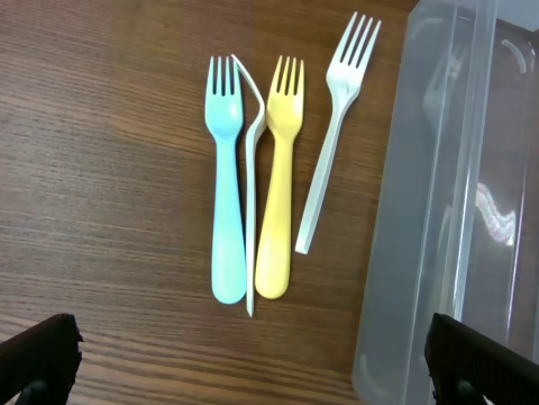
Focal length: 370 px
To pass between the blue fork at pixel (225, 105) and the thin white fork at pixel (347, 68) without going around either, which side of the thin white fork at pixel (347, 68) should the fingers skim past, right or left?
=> Left
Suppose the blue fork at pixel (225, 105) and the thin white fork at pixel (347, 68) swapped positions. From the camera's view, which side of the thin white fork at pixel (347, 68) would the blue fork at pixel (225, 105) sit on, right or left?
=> Right
